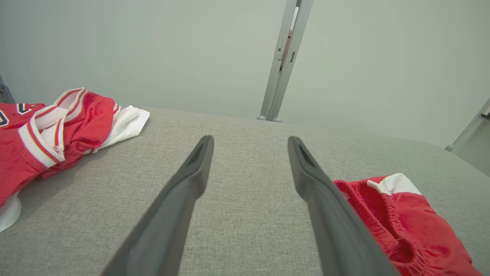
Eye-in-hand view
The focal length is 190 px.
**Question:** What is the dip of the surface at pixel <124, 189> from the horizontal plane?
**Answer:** 0 degrees

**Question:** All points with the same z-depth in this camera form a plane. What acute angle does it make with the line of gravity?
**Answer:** 34 degrees

